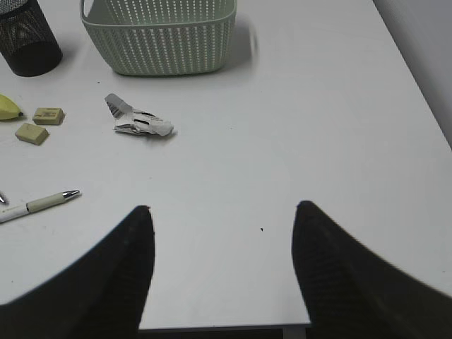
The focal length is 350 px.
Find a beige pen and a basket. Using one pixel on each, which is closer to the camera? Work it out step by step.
Beige pen: pixel (38, 205), depth: about 38.0 cm
Basket: pixel (142, 37), depth: about 44.7 cm
Comparison: 38.0 < 44.7
Answer: beige pen
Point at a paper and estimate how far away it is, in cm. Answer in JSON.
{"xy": [132, 121], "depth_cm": 44.0}
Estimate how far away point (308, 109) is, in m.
0.46
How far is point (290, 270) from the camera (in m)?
0.34
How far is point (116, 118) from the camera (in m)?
0.46
